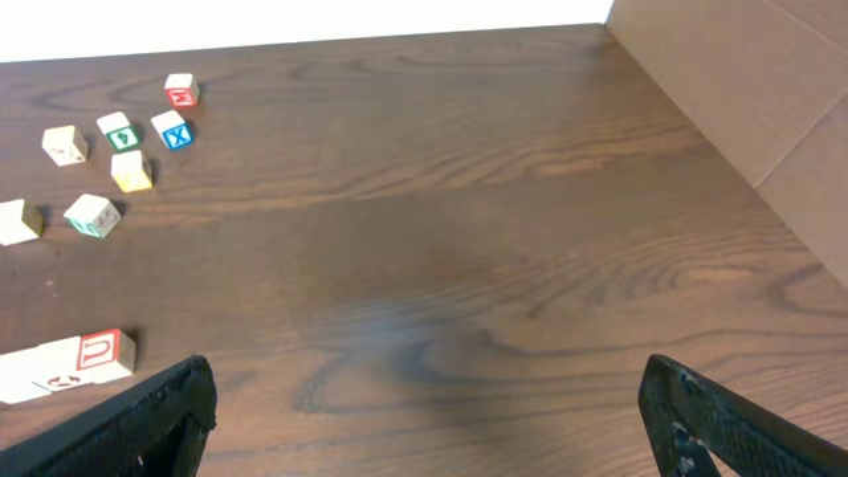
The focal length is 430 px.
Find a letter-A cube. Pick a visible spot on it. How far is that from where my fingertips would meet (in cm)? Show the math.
Where the fingertips would meet: pixel (419, 394), depth ≈ 9.5 cm
Letter-A cube: pixel (93, 216), depth ≈ 42.3 cm
Forward = object depth − fingertip depth = 42.3 − 9.5 = 32.8 cm
Right of the fingertips ≈ -32.4 cm
Down from the fingertips ≈ -5.5 cm
Distance = √(forward² + right² + down²) = √(32.8² + (-32.4)² + (-5.5)²) = 46.4 cm
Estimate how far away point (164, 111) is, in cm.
56.3
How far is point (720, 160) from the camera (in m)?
0.568
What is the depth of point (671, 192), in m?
0.528
